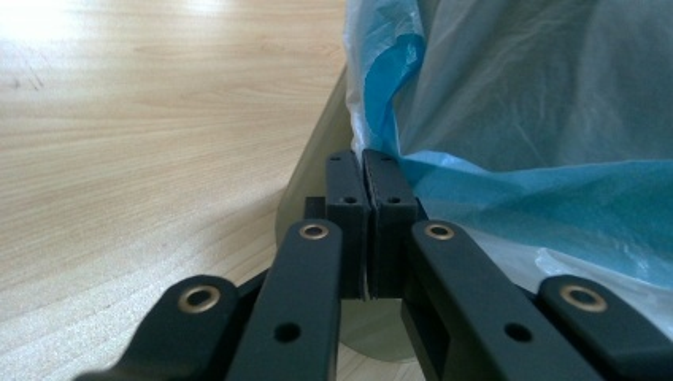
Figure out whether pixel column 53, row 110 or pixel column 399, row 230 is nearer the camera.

Pixel column 399, row 230

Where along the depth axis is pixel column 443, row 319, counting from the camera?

2.4 in

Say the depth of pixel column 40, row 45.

8.9 in

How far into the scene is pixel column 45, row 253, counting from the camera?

6.4 in

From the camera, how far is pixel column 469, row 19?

3.5 in

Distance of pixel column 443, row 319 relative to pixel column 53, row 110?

9.8 in

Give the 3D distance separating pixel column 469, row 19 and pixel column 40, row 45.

10.8 in

